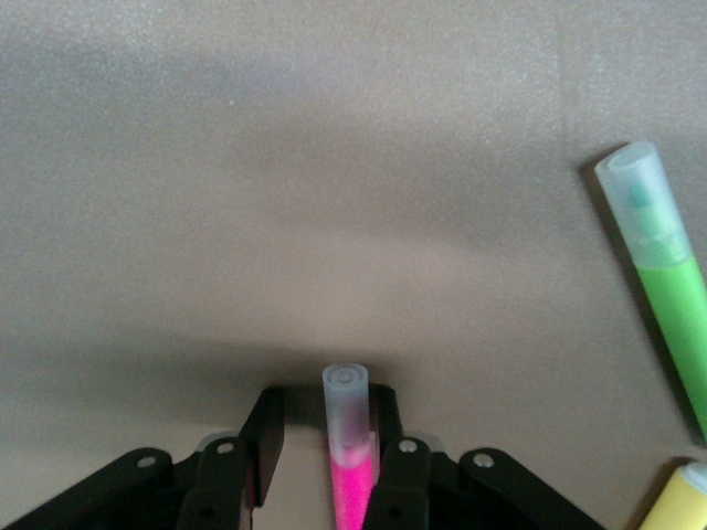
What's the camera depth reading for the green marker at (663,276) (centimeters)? 13.0 cm.
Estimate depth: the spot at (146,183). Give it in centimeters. 12.6 cm.
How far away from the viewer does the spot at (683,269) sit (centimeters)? 12.8 cm.
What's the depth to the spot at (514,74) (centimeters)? 11.6 cm.
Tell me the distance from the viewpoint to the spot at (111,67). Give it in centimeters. 11.4 cm.
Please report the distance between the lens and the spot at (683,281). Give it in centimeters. 13.0 cm.
